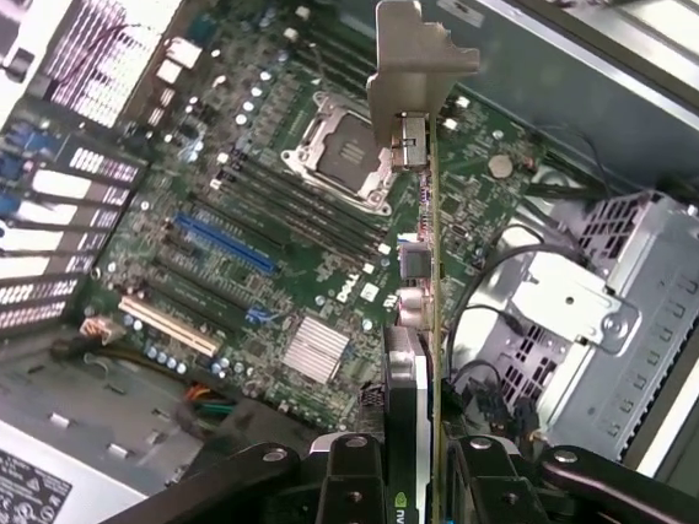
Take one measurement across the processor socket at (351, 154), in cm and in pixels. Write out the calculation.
Physical size ≈ 8.2 cm
Endpoints: (307, 129), (393, 179)
Size in pixels = √((393 − 307)² + (179 − 129)²) = 99 px
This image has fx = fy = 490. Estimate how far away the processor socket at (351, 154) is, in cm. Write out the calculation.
Distance = focal length × physical size ÷ size in pixels = 490 × 8.2 ÷ 99 = 40.6 cm
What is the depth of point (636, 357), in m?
0.335
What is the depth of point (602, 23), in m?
0.434
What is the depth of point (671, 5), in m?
0.440
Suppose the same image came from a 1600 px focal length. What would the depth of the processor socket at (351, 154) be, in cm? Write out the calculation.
Distance = focal length × physical size ÷ size in pixels = 1600 × 8.2 ÷ 99 = 132.5 cm
